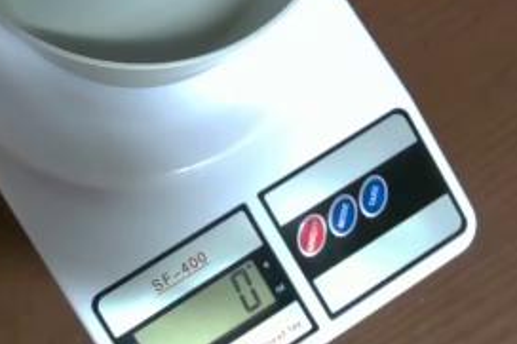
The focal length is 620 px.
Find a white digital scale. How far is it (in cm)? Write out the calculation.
Pixel: (238, 204)
Endpoints: (15, 212), (348, 4)
Apparent span = √((348 - 15)² + (212 - 4)²) = 393 px
True span ≈ 15.1 cm
Depth = focal length · true span / apparent span = 620 · 15.1 / 393 = 23.8 cm
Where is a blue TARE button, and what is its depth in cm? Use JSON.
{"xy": [375, 192], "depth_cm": 23.6}
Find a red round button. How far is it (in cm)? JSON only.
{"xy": [310, 234], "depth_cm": 23.2}
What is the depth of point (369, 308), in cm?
23.5
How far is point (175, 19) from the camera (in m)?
0.216
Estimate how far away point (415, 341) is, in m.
0.249
